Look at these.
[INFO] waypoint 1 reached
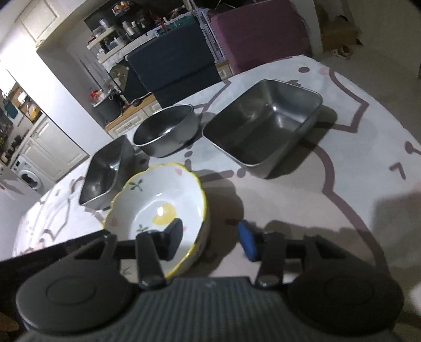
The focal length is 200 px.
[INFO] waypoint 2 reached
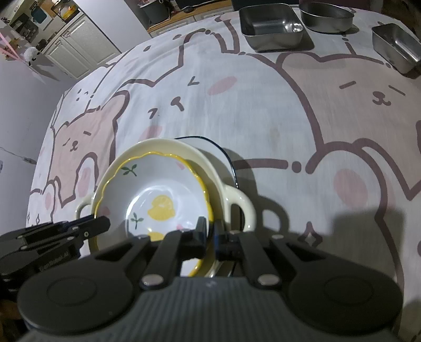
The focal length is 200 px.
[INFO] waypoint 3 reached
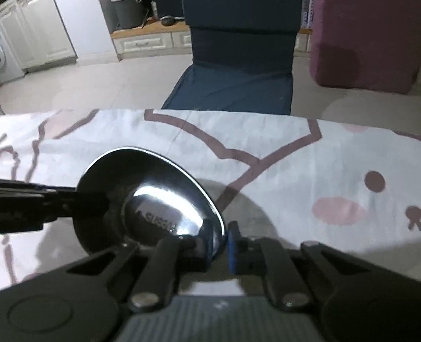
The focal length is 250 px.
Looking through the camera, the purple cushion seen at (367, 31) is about 1.128 m away.
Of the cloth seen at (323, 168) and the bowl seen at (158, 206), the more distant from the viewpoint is the cloth.
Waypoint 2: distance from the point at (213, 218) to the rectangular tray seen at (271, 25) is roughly 0.408 m
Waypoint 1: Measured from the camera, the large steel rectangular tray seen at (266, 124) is 0.279 m away.
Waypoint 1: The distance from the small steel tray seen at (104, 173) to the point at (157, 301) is 0.386 m.
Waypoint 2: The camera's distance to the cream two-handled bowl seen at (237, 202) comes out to 0.146 m.
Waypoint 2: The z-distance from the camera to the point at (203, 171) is 0.172 m.
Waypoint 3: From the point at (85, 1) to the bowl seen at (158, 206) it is 2.058 m.
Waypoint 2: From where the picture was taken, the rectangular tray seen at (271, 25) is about 0.305 m away.
